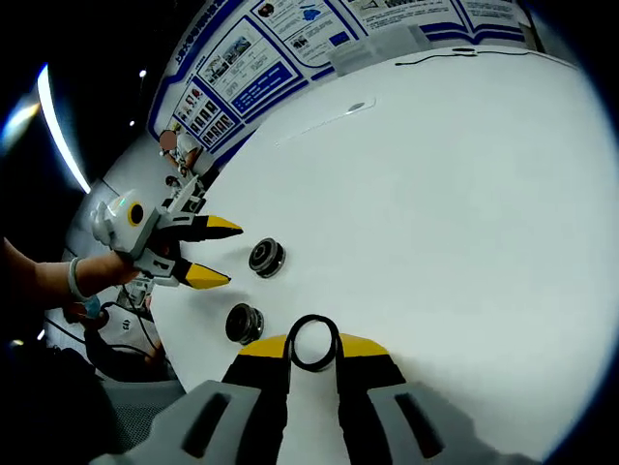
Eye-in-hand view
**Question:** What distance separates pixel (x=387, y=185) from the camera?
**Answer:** It's 196 mm away.

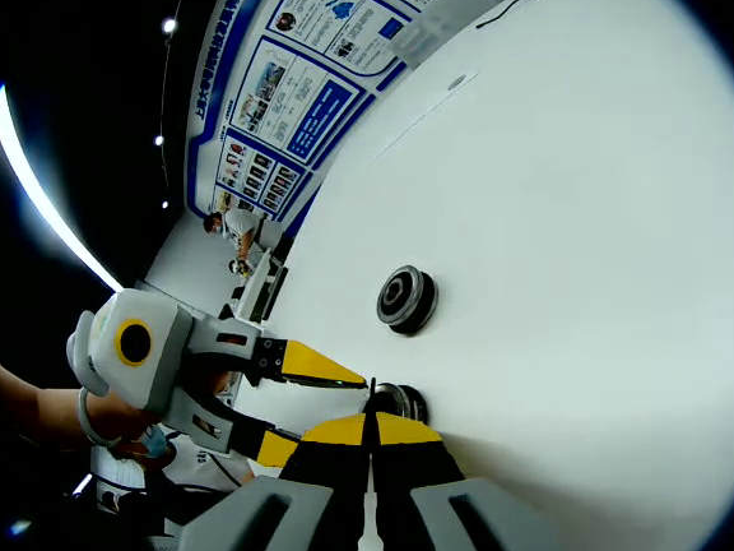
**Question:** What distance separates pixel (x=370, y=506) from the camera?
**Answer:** It's 116 mm away.

